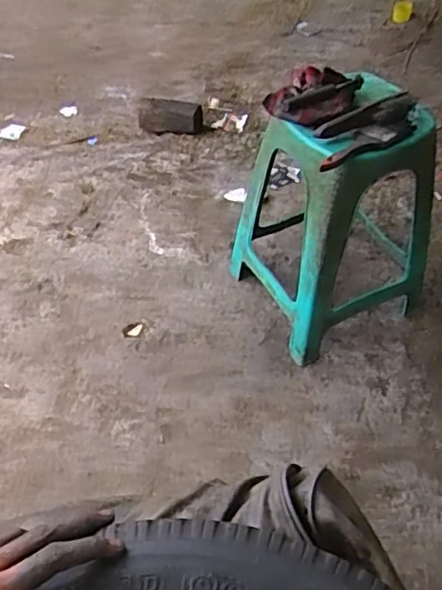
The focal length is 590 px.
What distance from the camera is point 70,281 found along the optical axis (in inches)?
56.30

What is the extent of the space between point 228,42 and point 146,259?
1.144 m

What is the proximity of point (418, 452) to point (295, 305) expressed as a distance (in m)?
0.372

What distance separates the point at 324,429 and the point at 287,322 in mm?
260

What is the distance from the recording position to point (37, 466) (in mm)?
1130

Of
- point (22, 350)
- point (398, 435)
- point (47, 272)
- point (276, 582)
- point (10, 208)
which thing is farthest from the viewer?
point (10, 208)

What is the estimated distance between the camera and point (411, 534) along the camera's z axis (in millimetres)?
1052

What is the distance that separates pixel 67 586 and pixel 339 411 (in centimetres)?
88.6

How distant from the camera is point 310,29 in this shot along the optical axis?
2.152m

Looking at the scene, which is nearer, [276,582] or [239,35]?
[276,582]

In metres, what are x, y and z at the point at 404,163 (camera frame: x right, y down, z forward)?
(0.314, -0.224, 1.028)

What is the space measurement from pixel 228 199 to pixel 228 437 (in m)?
0.707

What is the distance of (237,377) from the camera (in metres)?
1.238

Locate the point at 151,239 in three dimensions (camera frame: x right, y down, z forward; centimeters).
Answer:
(-17.9, -14.1, 150.9)

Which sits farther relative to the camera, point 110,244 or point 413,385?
point 110,244

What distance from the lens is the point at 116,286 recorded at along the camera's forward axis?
4.615ft

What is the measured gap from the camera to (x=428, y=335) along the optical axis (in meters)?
1.306

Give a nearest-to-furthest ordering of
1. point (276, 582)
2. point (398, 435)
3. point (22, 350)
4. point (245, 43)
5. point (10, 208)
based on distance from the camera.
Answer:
point (276, 582), point (398, 435), point (22, 350), point (10, 208), point (245, 43)

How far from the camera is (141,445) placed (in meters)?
1.149

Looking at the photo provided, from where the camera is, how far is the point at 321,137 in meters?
0.986

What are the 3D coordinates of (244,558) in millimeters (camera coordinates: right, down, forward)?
(15, 174, 382)

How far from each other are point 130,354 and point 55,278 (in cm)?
29.8

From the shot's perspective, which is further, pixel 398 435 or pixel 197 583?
pixel 398 435
